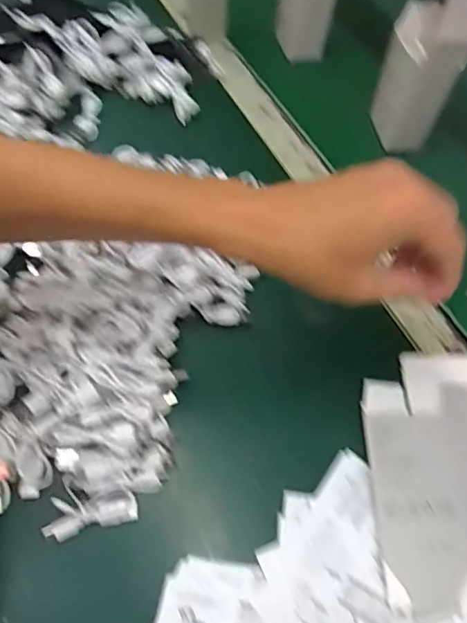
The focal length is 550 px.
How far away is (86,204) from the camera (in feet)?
0.988

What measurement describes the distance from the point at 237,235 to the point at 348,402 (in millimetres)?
200

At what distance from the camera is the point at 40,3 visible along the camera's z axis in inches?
25.59

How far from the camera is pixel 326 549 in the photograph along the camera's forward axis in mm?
377

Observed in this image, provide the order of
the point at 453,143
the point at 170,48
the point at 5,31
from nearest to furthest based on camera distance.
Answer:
the point at 5,31 → the point at 170,48 → the point at 453,143

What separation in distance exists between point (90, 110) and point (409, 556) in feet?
1.662

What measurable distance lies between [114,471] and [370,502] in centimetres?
18.1

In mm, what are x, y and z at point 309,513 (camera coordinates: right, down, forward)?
(53, 141, 390)

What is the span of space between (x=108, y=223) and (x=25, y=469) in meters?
0.193

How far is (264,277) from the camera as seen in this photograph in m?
0.480

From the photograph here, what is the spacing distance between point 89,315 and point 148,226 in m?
0.138

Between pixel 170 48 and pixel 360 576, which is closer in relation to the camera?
pixel 360 576

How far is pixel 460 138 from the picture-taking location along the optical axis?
89.5 centimetres

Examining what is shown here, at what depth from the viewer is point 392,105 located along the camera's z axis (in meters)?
0.576

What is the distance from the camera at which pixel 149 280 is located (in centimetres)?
44.7

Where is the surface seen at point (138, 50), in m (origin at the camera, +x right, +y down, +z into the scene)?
(-0.105, -0.287, 0.598)

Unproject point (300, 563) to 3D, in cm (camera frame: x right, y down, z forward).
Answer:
(4.5, 16.8, 37.3)

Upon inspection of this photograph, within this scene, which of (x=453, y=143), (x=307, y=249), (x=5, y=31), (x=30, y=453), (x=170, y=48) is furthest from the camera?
(x=453, y=143)

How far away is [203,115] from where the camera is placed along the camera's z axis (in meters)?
0.589

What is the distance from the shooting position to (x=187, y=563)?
0.370 m

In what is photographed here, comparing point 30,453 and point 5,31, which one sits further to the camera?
point 5,31

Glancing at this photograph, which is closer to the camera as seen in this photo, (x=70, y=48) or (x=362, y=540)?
(x=362, y=540)
